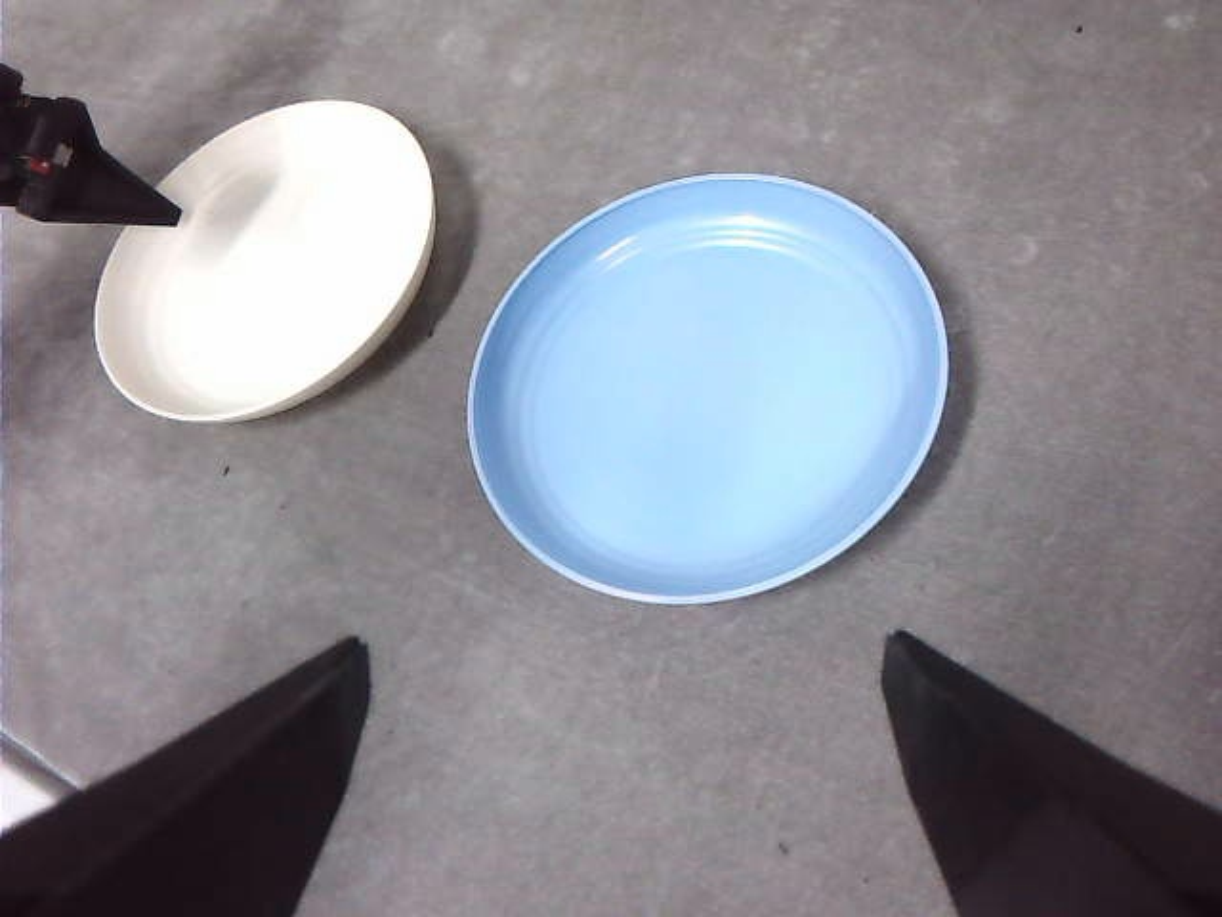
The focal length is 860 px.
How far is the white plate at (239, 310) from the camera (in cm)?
44.0
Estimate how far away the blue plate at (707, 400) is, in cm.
34.5
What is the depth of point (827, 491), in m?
0.337
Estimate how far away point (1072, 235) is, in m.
0.363
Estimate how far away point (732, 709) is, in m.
0.322
